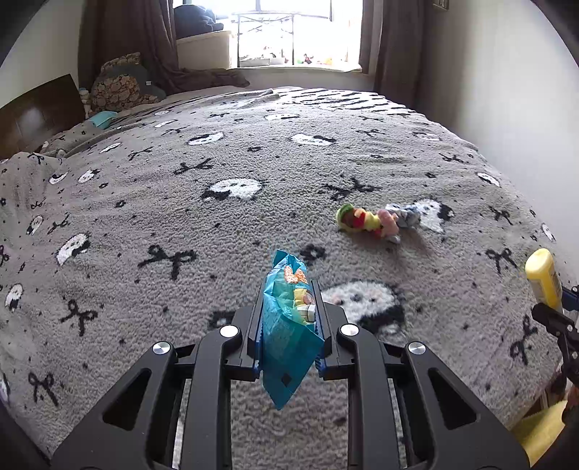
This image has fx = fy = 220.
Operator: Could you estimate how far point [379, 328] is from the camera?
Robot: around 181 millimeters
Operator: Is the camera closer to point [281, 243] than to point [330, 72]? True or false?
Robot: true
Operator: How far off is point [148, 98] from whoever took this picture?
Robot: around 1008 millimeters
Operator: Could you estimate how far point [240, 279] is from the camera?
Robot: around 222 millimeters
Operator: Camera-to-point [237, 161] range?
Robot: around 398 millimeters
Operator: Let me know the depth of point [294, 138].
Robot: around 468 millimeters
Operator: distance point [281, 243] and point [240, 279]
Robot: around 65 millimeters
